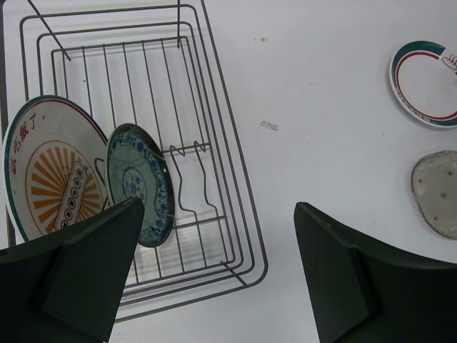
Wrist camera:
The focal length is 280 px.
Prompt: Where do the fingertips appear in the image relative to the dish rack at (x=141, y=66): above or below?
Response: below

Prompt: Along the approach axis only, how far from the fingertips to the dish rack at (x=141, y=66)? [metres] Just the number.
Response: 0.344

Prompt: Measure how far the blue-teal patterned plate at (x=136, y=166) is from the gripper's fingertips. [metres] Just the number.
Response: 0.226

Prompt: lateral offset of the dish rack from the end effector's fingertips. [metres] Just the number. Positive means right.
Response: -0.139

